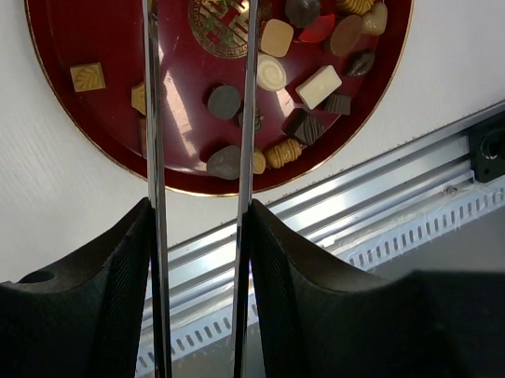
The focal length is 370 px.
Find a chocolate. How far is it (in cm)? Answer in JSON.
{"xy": [303, 2], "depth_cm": 28.4}
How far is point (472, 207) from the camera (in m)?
0.422
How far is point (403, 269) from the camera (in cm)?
43.0
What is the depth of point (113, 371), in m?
0.078
